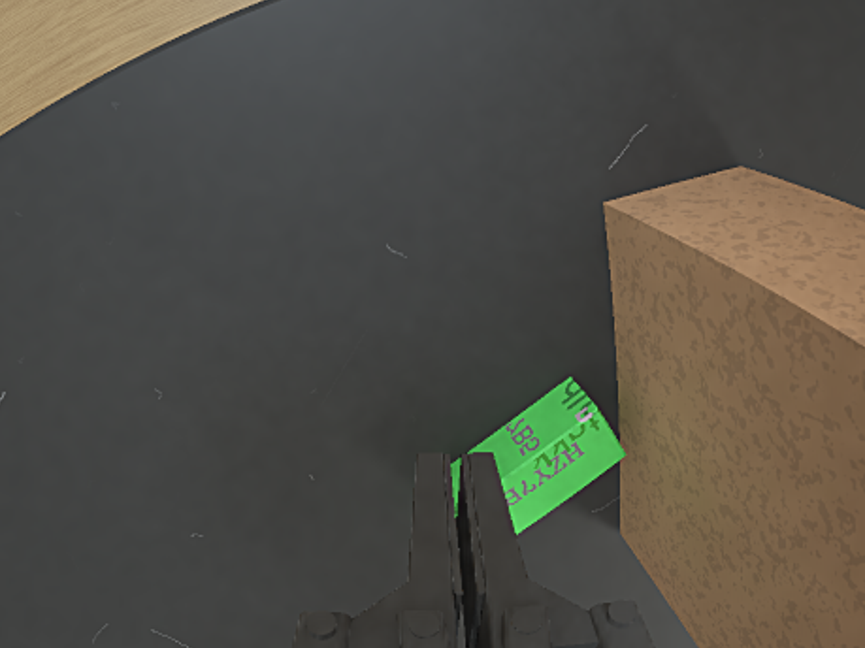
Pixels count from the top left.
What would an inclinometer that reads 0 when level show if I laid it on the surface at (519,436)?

90 deg

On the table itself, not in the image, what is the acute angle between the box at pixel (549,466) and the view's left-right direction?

35 deg

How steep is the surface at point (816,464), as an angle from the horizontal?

90 deg

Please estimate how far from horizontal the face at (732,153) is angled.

0 deg

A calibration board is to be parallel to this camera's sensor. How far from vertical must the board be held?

61 deg

